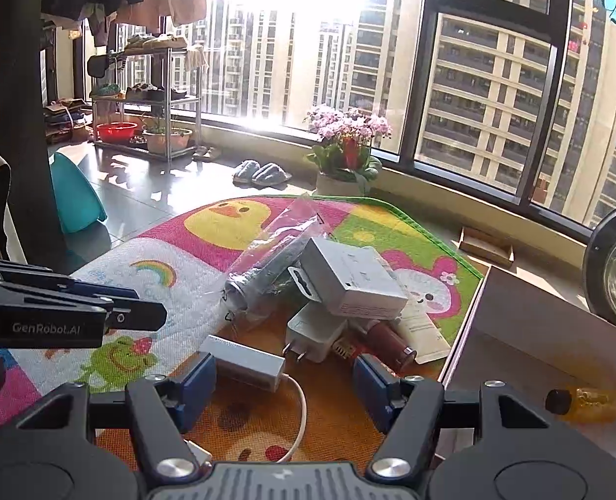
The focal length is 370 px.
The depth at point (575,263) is 5.1 feet.
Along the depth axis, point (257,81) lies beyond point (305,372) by 6.6 feet.
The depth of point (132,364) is 0.8 feet.
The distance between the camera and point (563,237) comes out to 5.1 feet.
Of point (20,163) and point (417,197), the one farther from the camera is point (417,197).
